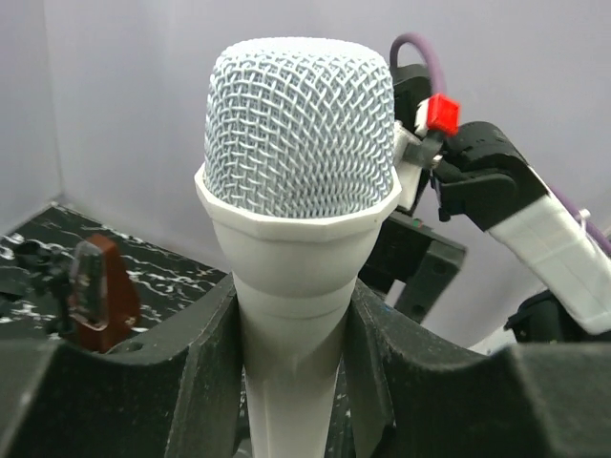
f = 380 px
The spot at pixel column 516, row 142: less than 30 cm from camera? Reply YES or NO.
NO
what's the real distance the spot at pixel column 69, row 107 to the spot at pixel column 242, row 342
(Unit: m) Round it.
Straight line: 0.80 m.
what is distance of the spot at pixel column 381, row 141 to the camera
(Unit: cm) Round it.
The spot at pixel column 381, row 141 sits about 8 cm away.
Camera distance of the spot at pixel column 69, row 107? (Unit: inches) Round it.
29 in or so.
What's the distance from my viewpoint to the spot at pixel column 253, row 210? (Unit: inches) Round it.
I'd estimate 3 in.
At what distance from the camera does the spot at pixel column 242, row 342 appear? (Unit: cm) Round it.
12 cm or so.
